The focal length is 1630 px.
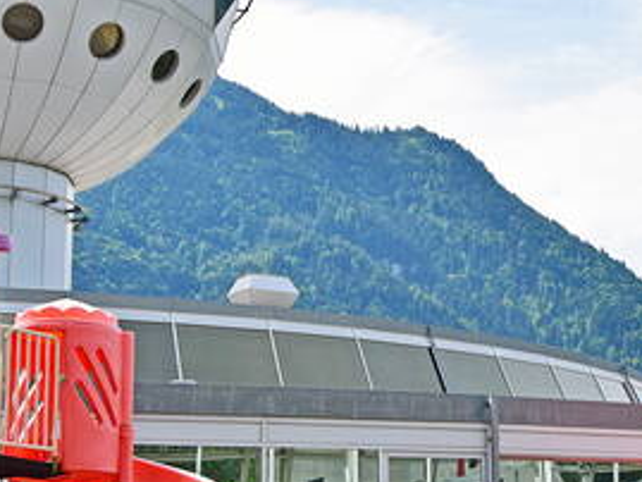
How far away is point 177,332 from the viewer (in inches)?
850

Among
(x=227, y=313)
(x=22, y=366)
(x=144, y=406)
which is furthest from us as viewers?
(x=227, y=313)

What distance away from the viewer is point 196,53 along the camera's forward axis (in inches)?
986

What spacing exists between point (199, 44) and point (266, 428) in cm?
812

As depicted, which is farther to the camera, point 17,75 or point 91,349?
point 17,75

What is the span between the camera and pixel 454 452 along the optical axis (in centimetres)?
1980

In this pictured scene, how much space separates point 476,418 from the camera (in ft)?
65.7

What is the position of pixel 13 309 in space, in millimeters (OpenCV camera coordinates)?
(-3863, 874, 21246)

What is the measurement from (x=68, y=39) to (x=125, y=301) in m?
3.90

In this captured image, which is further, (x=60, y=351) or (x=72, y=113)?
(x=72, y=113)

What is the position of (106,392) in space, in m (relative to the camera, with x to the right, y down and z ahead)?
(-1.71, 1.23, 13.39)

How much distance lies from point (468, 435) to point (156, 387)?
4.05 meters

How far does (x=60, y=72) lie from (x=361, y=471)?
301 inches

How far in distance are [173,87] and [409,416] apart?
307 inches

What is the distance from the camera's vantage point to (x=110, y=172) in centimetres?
2635

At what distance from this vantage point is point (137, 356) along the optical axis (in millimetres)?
20965

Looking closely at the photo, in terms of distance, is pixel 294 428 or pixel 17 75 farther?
pixel 17 75

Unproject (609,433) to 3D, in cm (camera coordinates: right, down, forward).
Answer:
(376, 251, 2098)

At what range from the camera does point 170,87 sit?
82.2 feet

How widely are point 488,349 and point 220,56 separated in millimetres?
6400

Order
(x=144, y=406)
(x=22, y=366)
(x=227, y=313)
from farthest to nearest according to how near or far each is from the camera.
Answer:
1. (x=227, y=313)
2. (x=144, y=406)
3. (x=22, y=366)

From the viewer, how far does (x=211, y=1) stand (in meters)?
24.9

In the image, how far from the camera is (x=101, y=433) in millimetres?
13259
